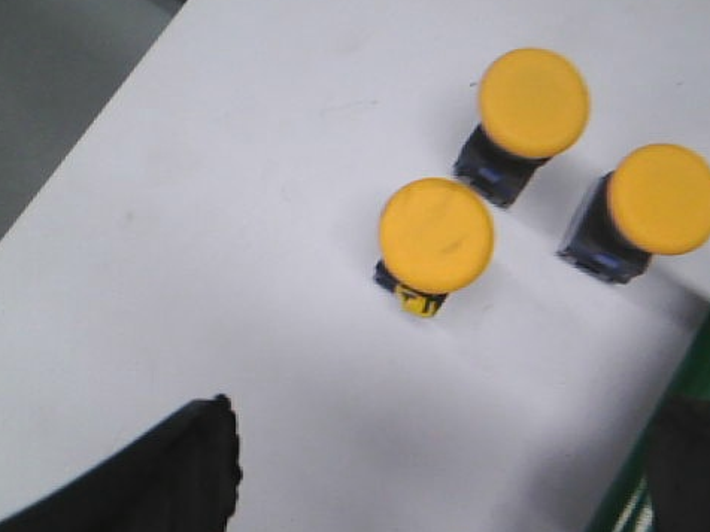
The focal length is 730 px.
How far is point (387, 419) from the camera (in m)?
0.297
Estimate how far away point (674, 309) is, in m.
0.314
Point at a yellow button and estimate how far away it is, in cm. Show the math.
Location: (533, 94)
Edges: (479, 103), (588, 103)
Size in the image = 588 − 479 = 109 px
Real size ≈ 3.6 cm
Distance from the camera = focal length × real size ÷ size in the image = 730 × 3.6 ÷ 109 = 24.1 cm
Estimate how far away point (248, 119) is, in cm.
30.8
